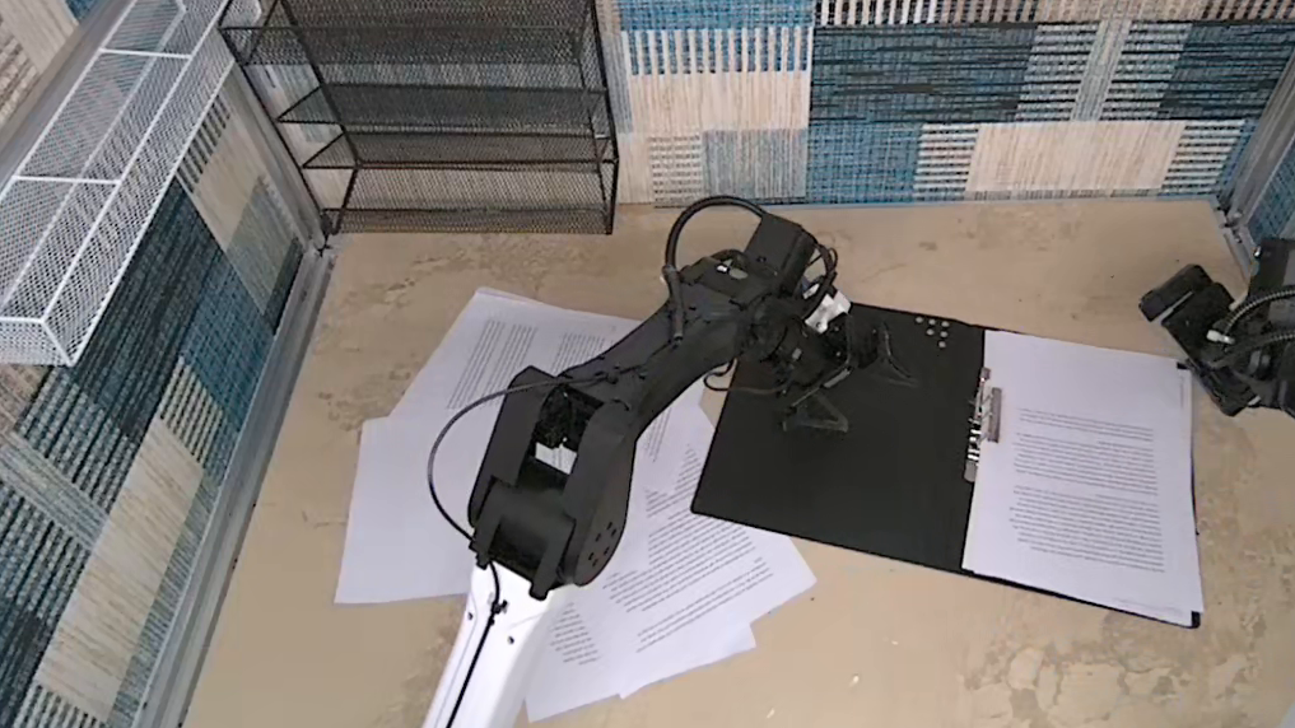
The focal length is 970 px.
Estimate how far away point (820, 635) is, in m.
0.889
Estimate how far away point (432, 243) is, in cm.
122.4
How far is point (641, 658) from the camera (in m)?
0.882
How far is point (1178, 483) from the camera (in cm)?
98.3
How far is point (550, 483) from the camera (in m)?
0.647
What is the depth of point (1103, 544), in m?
0.939
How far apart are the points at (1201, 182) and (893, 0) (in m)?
0.512
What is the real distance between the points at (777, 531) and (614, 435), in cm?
37.7
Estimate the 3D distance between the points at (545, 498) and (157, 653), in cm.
56.8
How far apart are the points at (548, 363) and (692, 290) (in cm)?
36.4
